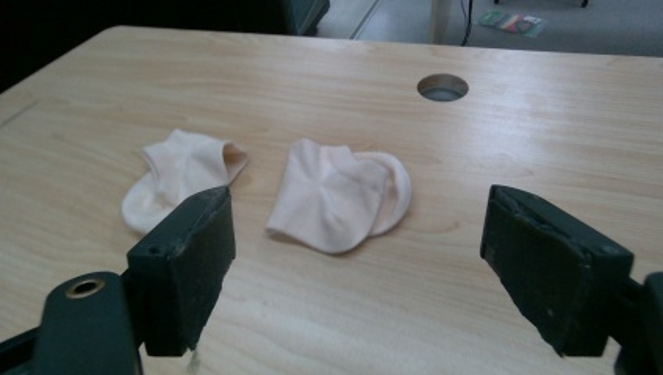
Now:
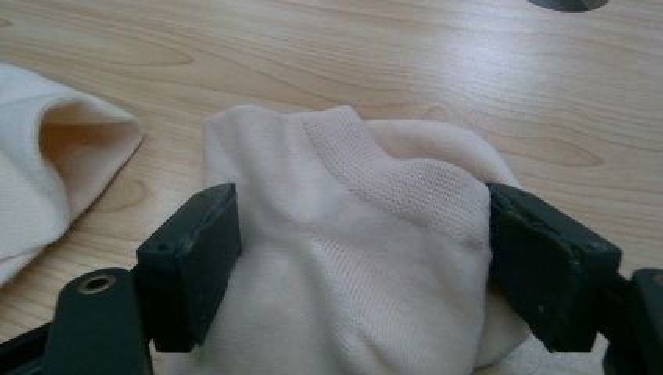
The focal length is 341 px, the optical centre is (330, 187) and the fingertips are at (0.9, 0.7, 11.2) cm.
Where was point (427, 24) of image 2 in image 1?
[375, 110]
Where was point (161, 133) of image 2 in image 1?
[256, 158]
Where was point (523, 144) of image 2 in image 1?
[408, 157]
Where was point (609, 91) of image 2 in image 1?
[450, 135]
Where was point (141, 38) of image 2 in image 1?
[244, 121]
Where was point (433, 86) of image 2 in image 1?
[375, 135]
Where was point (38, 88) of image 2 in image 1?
[212, 140]
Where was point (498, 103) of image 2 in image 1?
[401, 142]
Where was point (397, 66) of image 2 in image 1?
[359, 128]
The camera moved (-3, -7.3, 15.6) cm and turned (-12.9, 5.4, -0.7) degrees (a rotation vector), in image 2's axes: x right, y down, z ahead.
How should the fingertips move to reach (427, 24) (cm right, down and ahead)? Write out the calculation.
Match in image 1: (375, 110)
Lens distortion: small
With the camera's turn undone = (375, 110) rotated by (12.9, -5.4, 0.7) degrees = (346, 25)
Parallax in x = 346 − 427 = -81 px
Pixels from centre = 346 − 330 = 16 px
Depth = (focal length × move right − pixels from centre × move ahead) ÷ parallax = (341 × (-3) − 16 × 15.6) ÷ (-81) = (-1023 − 249.6) ÷ (-81) = -1272.6 ÷ (-81) = 15.7 cm
Right of the camera = (x − centre x) × depth ÷ focal length = (427 − 330) × 15.7 ÷ 341 = 4.5 cm
Down from the camera = (y − centre y) × depth ÷ focal length = (24 − 187) × 15.7 ÷ 341 = -7.5 cm
Offset = (right, down, depth) − fingertips = (4.5, -7.5, 15.7) − (0.9, 0.7, 11.2) = (3.6, -8.2, 4.5) cm
Between the fingers? no
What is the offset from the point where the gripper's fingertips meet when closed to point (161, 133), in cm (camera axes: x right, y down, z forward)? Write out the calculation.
Match in image 1: (256, 158)
Lens distortion: small
With the camera's turn undone = (256, 158) rotated by (12.9, -5.4, 0.7) degrees = (218, 75)
Parallax in y = 75 − 133 = -58 px
Pixels from centre = 75 − 187 = -112 px
Depth = (focal length × move down − pixels from centre × move ahead) ÷ parallax = (341 × (-7.3) − (-112) × 15.6) ÷ (-58) = (-2489.3 − (-1747.2)) ÷ (-58) = -742.1 ÷ (-58) = 12.8 cm
Right of the camera = (x − centre x) × depth ÷ focal length = (161 − 330) × 12.8 ÷ 341 = -6.3 cm
Down from the camera = (y − centre y) × depth ÷ focal length = (133 − 187) × 12.8 ÷ 341 = -2.0 cm
Offset = (right, down, depth) − fingertips = (-6.3, -2.0, 12.8) − (0.9, 0.7, 11.2) = (-7.2, -2.7, 1.6) cm
Between the fingers? no
